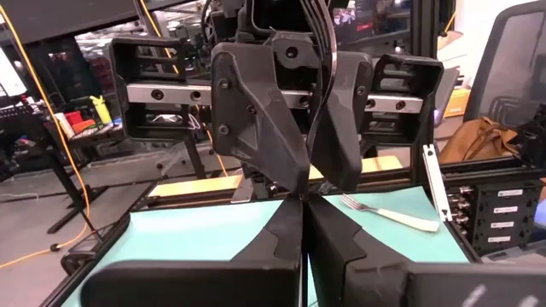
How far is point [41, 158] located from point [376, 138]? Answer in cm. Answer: 305.7 centimeters
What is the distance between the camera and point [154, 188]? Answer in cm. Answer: 88.1 centimeters
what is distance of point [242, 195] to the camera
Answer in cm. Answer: 70.2 centimeters
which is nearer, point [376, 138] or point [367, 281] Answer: point [367, 281]
